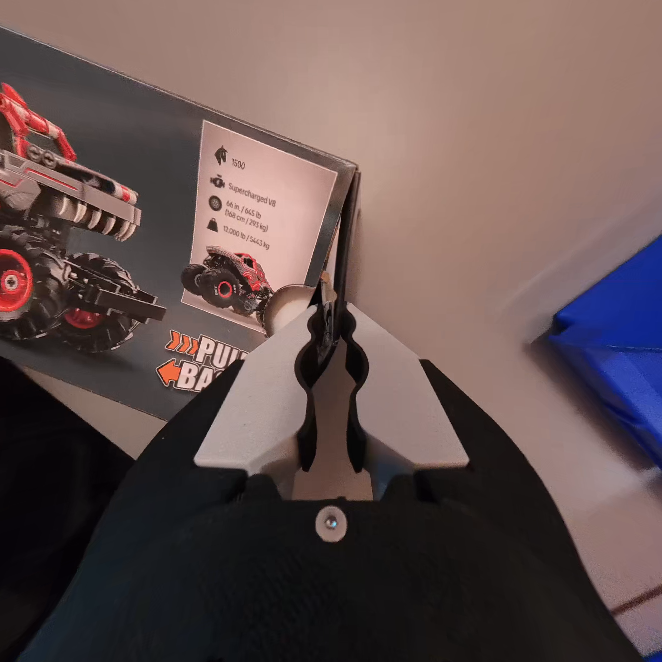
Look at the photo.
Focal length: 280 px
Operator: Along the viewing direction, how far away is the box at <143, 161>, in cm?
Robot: 11.0 centimeters
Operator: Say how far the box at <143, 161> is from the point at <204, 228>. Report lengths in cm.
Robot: 3.3 centimeters
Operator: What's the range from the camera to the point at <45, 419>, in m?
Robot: 0.242 meters
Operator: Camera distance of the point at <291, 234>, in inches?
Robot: 4.5 inches
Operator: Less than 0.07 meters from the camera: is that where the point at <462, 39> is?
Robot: no
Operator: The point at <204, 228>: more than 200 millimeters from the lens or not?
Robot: no
